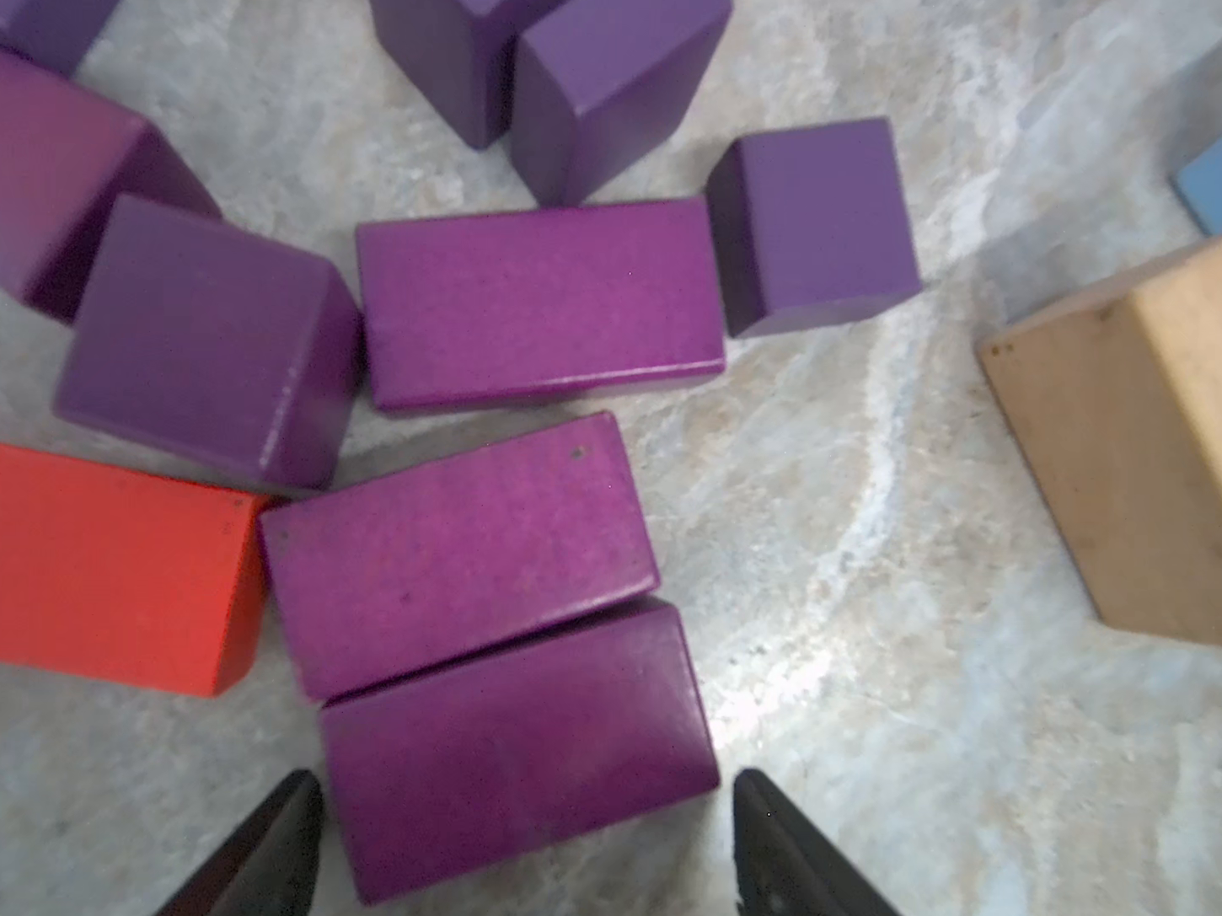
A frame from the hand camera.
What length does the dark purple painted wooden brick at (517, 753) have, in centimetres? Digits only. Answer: 5.9
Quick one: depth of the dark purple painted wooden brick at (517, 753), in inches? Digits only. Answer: 3.5
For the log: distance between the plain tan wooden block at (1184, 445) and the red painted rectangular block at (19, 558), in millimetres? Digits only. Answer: 177
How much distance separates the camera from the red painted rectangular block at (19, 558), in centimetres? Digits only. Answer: 8.3
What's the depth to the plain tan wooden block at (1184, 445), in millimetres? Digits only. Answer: 88
